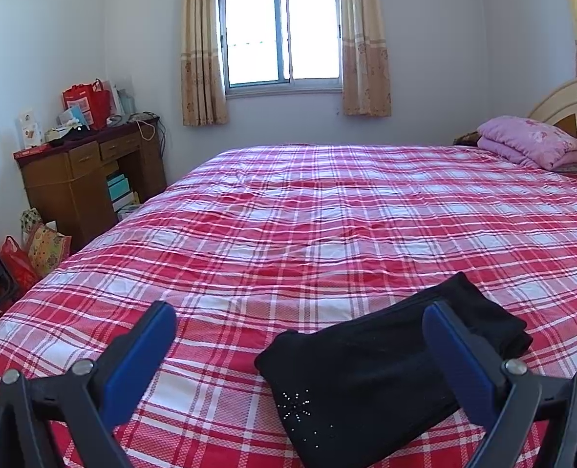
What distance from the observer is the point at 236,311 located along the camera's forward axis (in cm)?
39.1

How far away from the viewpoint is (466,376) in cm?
7.2

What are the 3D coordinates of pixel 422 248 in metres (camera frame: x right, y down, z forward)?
(0.250, 0.030, 0.518)

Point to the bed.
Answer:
(356,202)

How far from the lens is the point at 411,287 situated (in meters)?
0.418

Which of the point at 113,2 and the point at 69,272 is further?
the point at 113,2

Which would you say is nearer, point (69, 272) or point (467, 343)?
point (467, 343)

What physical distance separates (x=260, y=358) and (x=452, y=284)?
0.841ft

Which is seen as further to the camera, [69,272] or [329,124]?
[329,124]

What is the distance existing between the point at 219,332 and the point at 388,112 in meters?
2.156

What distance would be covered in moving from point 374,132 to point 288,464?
7.630 ft

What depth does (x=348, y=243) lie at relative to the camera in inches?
21.63

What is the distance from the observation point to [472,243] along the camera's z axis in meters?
0.511

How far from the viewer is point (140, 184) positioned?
2181 mm

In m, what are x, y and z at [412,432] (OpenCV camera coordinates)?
(0.105, 0.175, 0.203)

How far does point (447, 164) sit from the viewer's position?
1.072 m

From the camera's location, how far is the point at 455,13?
166.5 centimetres

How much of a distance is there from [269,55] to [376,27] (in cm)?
89.1
